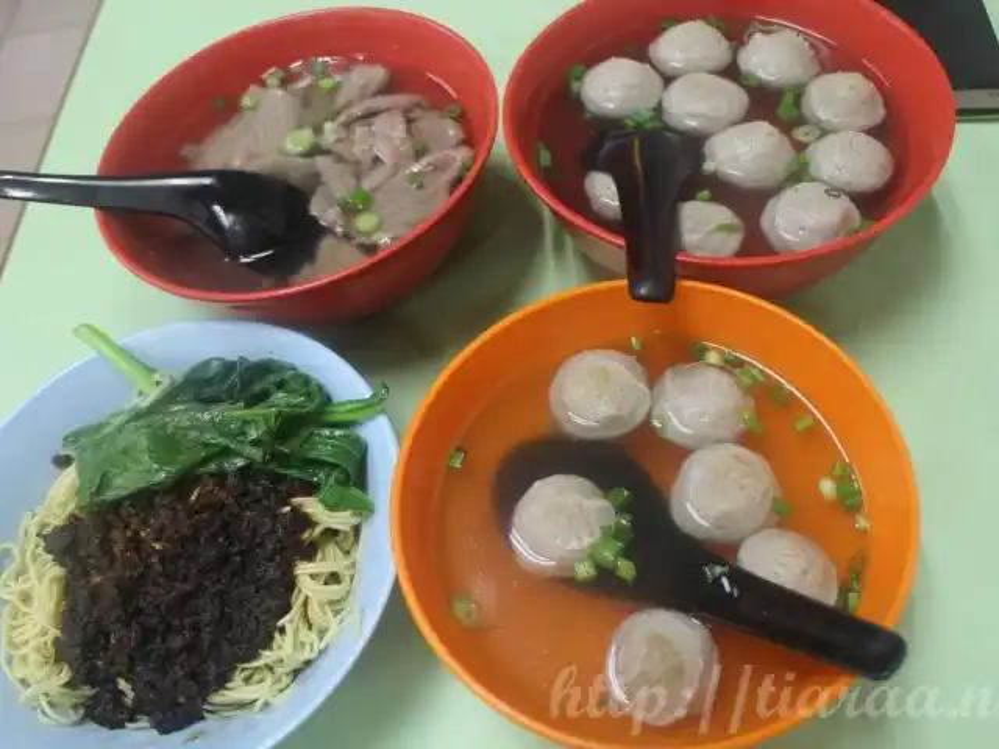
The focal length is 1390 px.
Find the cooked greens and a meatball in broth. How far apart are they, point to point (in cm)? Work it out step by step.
Cooked greens: at (220, 428), depth: about 45.1 cm
Meatball in broth: at (661, 667), depth: about 41.0 cm
Gap across the image: about 15.4 cm
Depth gap = 45.1 - 41.0 = 4.1 cm
Straight-line distance = sqrt(gap across the image^2 + depth gap^2) = sqrt(15.4^2 + 4.1^2) = 15.9 cm
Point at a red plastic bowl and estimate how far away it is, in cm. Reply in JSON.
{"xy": [228, 80], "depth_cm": 54.4}
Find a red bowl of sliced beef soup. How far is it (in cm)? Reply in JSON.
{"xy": [322, 139], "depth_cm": 53.5}
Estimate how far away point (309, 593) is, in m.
0.44
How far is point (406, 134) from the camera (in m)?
0.53
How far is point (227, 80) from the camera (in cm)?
54.4
